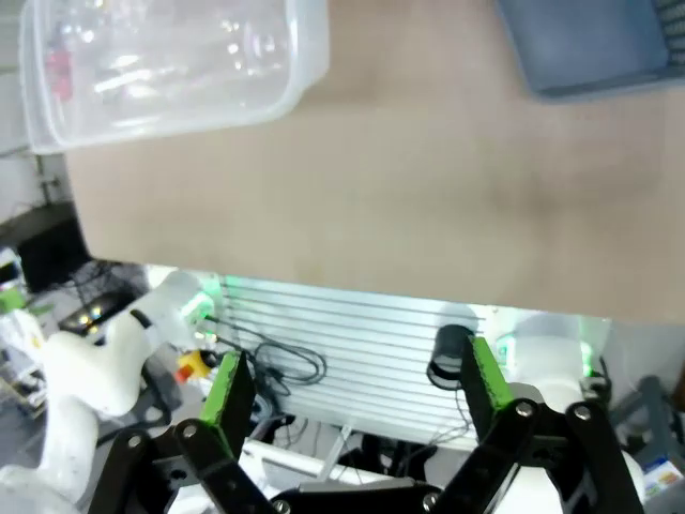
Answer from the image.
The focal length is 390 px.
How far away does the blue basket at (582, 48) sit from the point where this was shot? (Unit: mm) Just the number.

332

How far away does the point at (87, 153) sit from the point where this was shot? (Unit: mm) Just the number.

672

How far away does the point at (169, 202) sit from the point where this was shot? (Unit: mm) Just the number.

639

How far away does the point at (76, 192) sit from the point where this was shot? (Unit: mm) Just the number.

737

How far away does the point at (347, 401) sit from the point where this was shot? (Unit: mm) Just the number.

890

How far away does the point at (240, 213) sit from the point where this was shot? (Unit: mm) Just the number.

594

